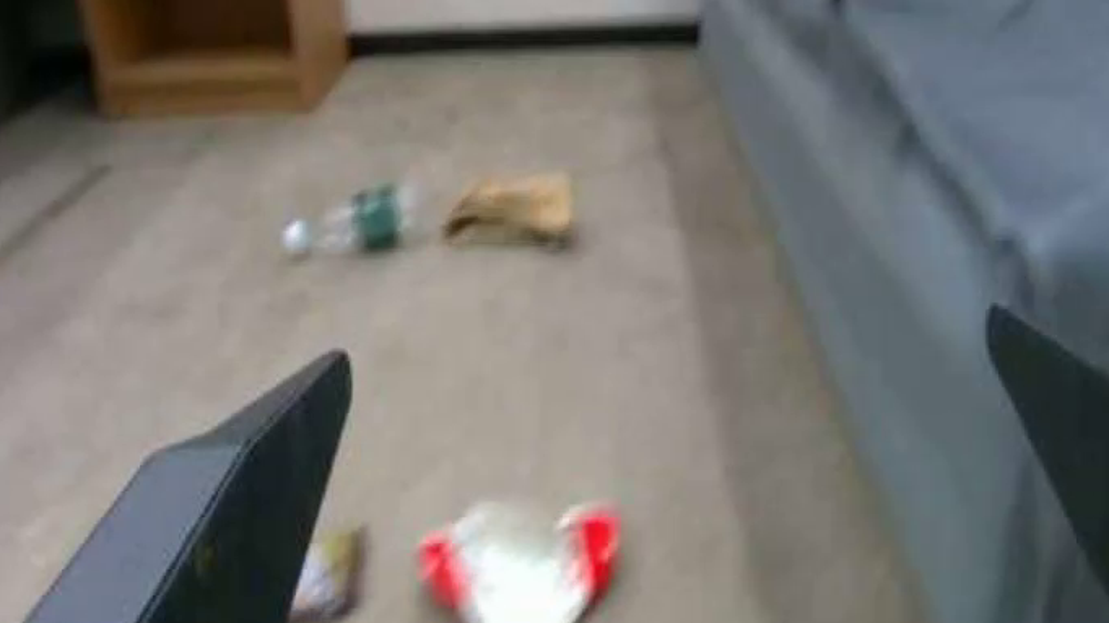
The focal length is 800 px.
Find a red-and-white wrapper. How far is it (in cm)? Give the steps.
Position in the image: (524, 566)
Edge pixels: (423, 579), (610, 579)
Apparent size = 610 − 423 = 187 px
Real size ≈ 14.6 cm
Distance = focal length × real size ÷ apparent size = 800 × 14.6 ÷ 187 = 62.5 cm
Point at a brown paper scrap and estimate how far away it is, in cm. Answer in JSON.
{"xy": [514, 209], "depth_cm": 111.2}
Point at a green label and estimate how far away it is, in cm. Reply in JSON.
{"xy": [353, 222], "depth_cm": 109.8}
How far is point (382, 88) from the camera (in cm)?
168.6
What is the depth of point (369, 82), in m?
1.71
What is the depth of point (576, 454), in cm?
77.8
